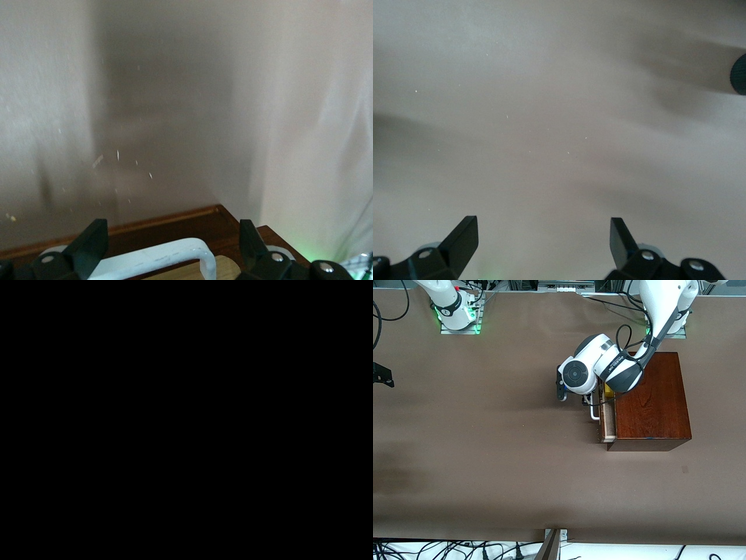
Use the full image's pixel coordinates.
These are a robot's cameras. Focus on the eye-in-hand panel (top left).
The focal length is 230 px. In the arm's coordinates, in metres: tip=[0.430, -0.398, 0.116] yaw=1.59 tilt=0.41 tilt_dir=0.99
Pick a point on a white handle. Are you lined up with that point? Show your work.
White handle: at (175, 254)
Going straight down, the gripper lands at: (174, 228)
Gap right in the image ≈ -0.007 m
Gap up in the image ≈ 0.002 m
Image right, in the arm's axes = (cos(yaw), sin(yaw)) = (cos(1.59), sin(1.59)) = (-0.019, 1.000)
Image up, in the arm's axes = (-sin(yaw), cos(yaw)) = (-1.000, -0.019)
Move = gap right × image right + gap up × image up = -0.007 × (-0.019, 1.000) + 0.002 × (-1.000, -0.019) = (-0.002, -0.007) m
Goal = tip + move = (0.430, -0.398) + (-0.002, -0.007) = (0.428, -0.405) m
Distance to move = √((-0.002)² + (-0.007)²) = 0.007 m
Lined up (within 0.02 m)? 0.007 < 0.02, so yes
